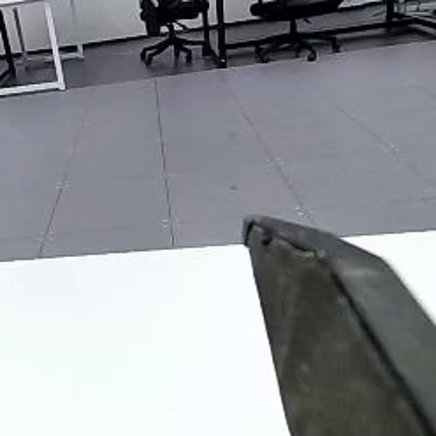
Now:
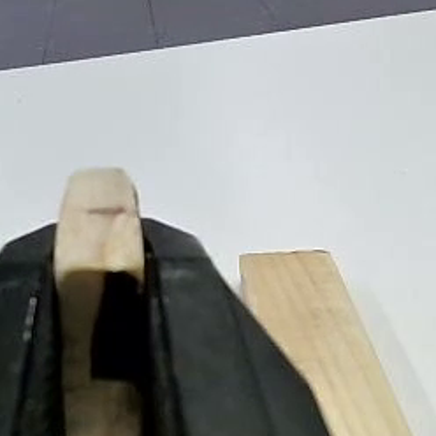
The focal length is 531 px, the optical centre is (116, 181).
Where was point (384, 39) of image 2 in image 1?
hidden
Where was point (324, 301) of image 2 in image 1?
out of view
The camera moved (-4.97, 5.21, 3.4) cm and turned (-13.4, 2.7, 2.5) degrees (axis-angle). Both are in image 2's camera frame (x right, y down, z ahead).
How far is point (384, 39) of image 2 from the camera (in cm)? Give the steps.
Same point in image 1: hidden, so can't triangulate
Depth ≈ 33.5 cm
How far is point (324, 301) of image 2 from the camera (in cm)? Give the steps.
Same point in image 1: out of view, so can't triangulate
Depth ≈ 17.8 cm
